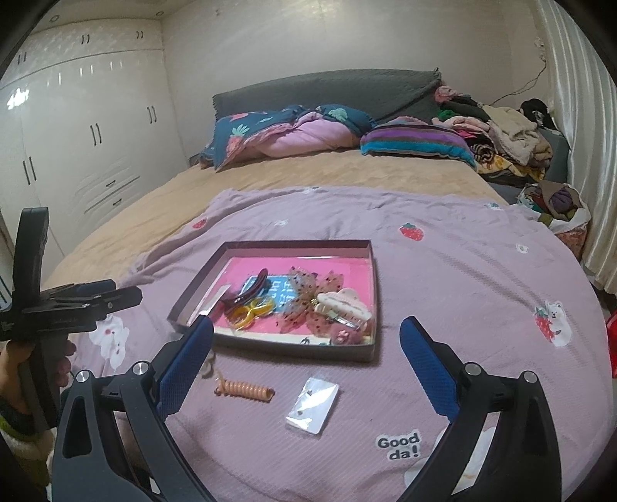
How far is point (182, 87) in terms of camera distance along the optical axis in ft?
6.68

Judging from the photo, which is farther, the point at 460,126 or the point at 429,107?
the point at 429,107

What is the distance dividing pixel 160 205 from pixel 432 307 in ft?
3.90

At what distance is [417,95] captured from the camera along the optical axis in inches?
58.89

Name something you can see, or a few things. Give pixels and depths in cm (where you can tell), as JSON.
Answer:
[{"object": "shallow box", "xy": [269, 349], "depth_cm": 28.2}, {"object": "orange spiral hair tie", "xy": [244, 390]}, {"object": "small clear packet", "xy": [312, 405]}]

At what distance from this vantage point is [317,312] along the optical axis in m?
0.32

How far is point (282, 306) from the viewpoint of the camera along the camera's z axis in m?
0.36

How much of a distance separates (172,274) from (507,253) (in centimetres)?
73.0

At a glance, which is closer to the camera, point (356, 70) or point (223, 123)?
point (223, 123)

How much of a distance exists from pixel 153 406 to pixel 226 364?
10.35 inches

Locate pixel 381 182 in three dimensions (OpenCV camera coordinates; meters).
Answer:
(0.264, -0.251, 0.780)

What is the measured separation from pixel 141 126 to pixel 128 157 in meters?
0.41

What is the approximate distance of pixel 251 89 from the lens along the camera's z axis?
72.97 inches

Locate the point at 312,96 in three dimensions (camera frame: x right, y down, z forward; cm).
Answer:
(5.5, -137.9, 175.1)

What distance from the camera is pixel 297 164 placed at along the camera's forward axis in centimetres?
114.0

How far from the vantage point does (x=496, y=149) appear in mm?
1101

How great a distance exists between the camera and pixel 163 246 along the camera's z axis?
1.735 ft

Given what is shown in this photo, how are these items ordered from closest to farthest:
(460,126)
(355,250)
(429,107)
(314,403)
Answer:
(314,403)
(355,250)
(460,126)
(429,107)
